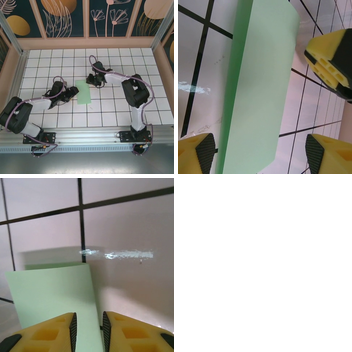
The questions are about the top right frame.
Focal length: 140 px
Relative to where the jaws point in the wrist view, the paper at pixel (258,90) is 0.2 centimeters up.
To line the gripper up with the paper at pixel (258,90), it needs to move 0.1 centimeters left.
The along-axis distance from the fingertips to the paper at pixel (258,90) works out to 6.5 centimeters.
